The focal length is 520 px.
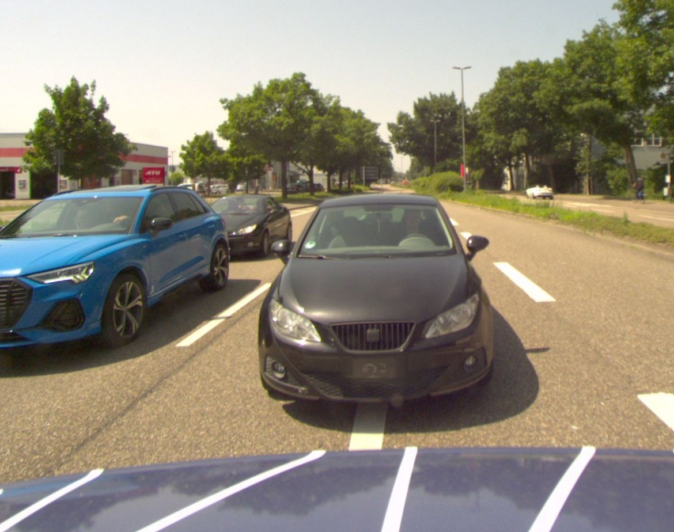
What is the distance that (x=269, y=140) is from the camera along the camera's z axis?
4261 cm

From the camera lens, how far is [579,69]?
117 feet

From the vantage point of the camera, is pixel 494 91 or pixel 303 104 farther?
pixel 494 91

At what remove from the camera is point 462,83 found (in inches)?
1488

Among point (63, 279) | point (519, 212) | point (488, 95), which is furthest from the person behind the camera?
point (488, 95)

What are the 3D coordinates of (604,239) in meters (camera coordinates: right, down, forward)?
(6.84, -0.65, 12.58)

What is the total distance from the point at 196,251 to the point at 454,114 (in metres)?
73.7

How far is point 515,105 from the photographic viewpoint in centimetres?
5544

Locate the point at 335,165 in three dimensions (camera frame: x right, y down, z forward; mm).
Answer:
(179, -12845, 66191)

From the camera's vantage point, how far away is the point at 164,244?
262 inches

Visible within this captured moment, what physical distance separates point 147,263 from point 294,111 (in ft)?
126

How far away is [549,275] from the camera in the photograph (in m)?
8.66

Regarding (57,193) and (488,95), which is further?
(57,193)

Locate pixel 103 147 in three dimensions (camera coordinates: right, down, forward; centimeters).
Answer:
(-1570, -839, 3796)

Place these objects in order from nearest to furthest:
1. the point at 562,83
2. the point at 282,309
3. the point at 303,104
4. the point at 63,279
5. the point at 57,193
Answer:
the point at 282,309
the point at 63,279
the point at 562,83
the point at 303,104
the point at 57,193

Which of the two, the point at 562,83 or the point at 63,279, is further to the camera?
the point at 562,83

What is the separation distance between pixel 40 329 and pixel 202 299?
323 cm

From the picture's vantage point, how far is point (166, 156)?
7958cm

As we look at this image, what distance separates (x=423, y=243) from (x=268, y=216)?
755 cm

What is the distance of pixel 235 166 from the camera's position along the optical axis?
196 feet

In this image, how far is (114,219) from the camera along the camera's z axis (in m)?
7.85

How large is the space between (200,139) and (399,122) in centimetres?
3069

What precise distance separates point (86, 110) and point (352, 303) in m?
37.7
